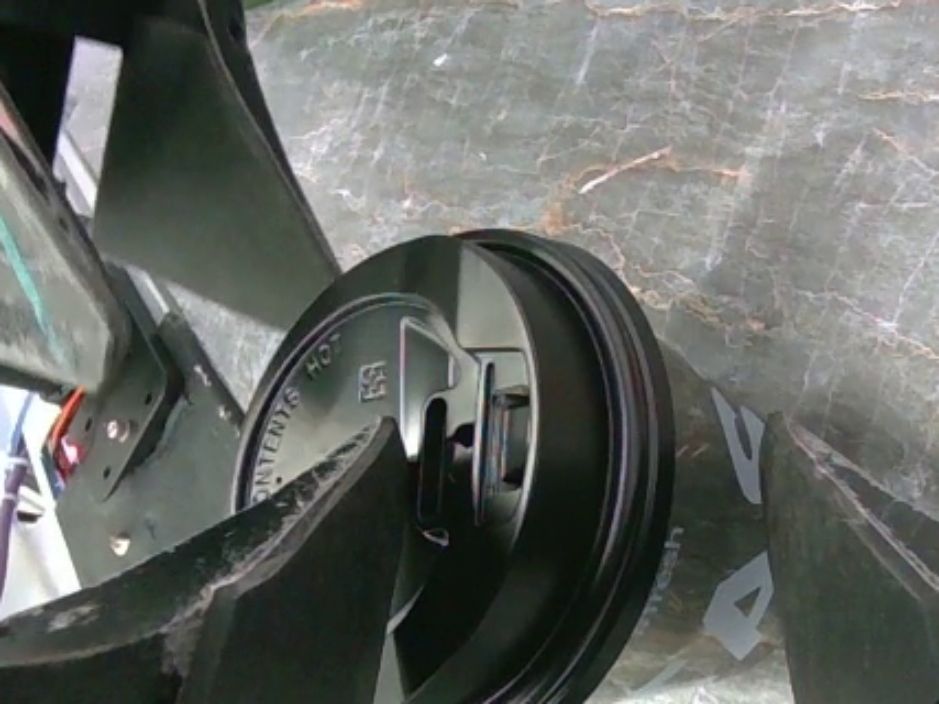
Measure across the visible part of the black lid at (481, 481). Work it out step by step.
Real size ≈ 8.2 cm
Opposite edges: (362, 263), (595, 690)
Size in pixels = √((595 - 362)² + (690 - 263)²) = 486 px
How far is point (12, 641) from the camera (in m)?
0.067
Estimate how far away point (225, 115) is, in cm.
22.2
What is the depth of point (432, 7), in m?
0.380
